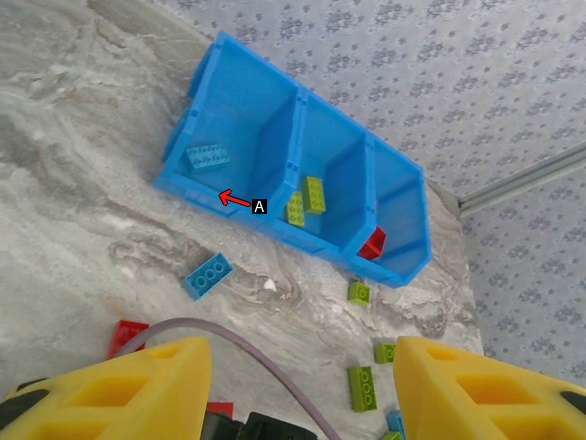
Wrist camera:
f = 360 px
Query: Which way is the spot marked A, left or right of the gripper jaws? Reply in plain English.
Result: left
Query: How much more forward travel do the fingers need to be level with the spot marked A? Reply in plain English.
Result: 37.5 centimeters along the approach axis.
